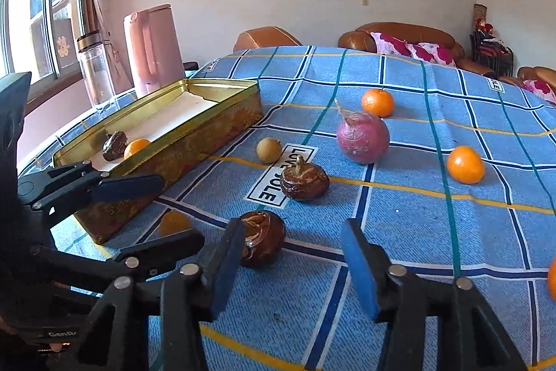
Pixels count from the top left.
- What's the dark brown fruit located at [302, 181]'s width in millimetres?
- 39 mm
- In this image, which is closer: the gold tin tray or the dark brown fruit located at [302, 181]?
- the dark brown fruit
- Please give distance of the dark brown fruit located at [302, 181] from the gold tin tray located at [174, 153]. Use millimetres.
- 134 mm
